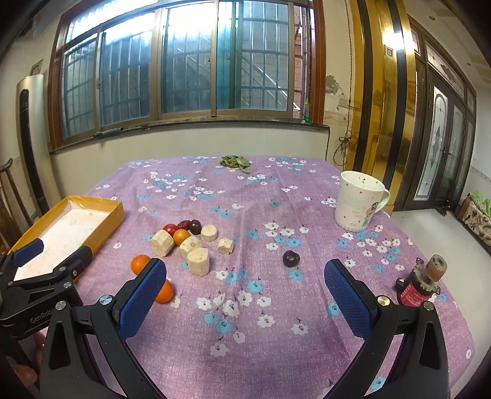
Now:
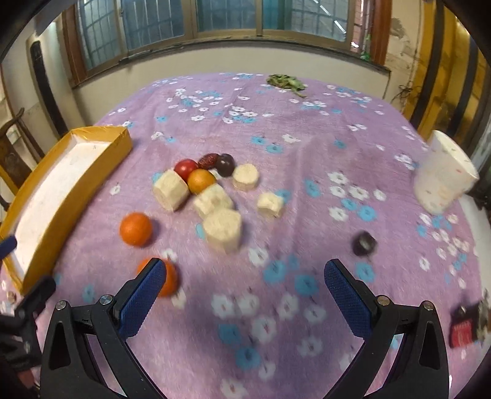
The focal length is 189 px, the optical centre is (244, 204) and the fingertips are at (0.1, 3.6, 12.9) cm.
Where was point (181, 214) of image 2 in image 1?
[171, 258]
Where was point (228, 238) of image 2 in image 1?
[203, 261]
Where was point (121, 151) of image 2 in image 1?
[118, 218]
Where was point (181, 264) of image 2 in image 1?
[175, 283]
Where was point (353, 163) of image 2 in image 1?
[283, 214]
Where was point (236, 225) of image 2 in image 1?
[206, 254]
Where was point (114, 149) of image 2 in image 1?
[113, 216]
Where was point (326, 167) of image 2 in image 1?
[263, 221]
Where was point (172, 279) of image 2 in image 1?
[171, 289]
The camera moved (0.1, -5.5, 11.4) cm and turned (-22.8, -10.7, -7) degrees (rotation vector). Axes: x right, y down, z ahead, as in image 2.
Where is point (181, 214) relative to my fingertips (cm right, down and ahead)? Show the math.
In image 1: (171, 258)
Lens distortion: too large to triangulate
Depth by eye: about 19.2 cm
Right of the camera: about -6.6 cm
Down from the camera: about 1.1 cm
From the fingertips = (right, down, depth) - fingertips = (-6.6, 1.1, 19.2) - (0.1, 3.6, 12.9) = (-6.7, -2.5, 6.3) cm
Would the fingertips close on that exact spot? no
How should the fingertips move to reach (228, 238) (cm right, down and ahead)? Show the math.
In image 1: (203, 261)
Lens distortion: small
Without the rotation = (203, 261) rotated by (22.8, 10.7, 7) degrees = (238, 181)
Disparity in y = 181 - 238 = -57 px
Pixels from centre = 181 - 204 = -23 px
Depth = (focal length * move down - pixels from centre * move ahead) / disparity = (189 * (-5.5) - (-23) * 11.4) / (-57) = (-1039.5 - (-262.2)) / (-57) = -777.3 / (-57) = 13.6 cm
Right of the camera = (x - centre x) * depth / focal length = (228 - 244) * 13.6 / 189 = -1.2 cm
Down from the camera = (y - centre y) * depth / focal length = (238 - 204) * 13.6 / 189 = 2.4 cm
From the fingertips = (right, down, depth) - fingertips = (-1.2, 2.4, 13.6) - (0.1, 3.6, 12.9) = (-1.3, -1.2, 0.7) cm
Would the fingertips close on that exact spot? maybe
